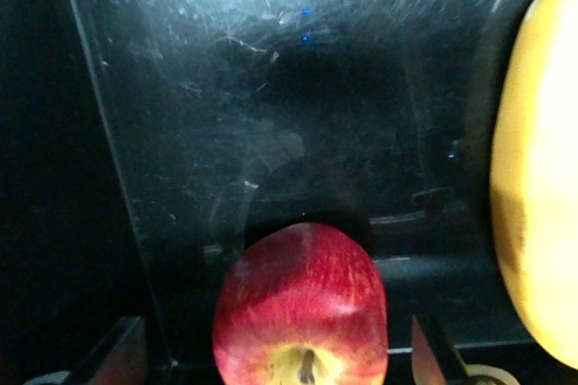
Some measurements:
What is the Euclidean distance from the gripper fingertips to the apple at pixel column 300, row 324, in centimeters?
1.5 centimeters
